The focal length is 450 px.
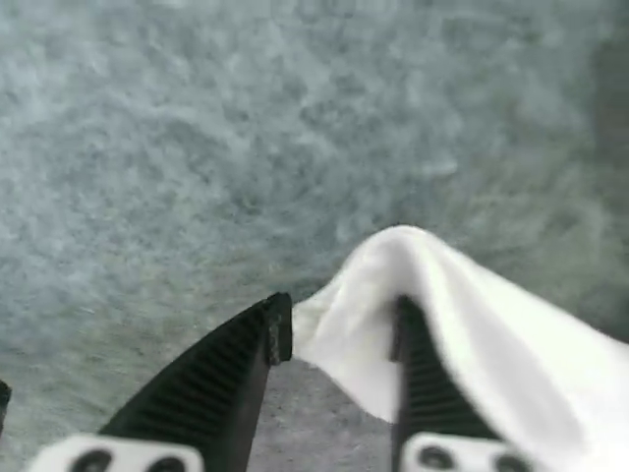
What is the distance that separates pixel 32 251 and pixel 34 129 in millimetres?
37

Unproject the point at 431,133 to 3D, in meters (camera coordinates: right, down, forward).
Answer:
(0.029, -0.023, 0.105)

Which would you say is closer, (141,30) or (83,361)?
(141,30)

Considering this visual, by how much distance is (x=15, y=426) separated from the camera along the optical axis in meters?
0.168

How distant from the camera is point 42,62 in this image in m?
0.098

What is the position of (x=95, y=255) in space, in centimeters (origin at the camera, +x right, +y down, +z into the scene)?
(-6.0, 0.6, 12.4)

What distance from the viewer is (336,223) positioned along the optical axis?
0.116m

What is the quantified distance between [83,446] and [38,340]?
86mm

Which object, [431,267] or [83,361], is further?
[83,361]

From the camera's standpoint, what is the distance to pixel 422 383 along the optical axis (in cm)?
9.3

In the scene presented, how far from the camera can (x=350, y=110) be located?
102 millimetres

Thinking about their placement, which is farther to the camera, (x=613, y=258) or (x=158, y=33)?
(x=613, y=258)

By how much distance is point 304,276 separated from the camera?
124 millimetres

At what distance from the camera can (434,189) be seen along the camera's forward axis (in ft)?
0.371

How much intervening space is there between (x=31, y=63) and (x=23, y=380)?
11.0cm

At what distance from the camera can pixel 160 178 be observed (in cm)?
11.2

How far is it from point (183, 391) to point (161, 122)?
60 mm

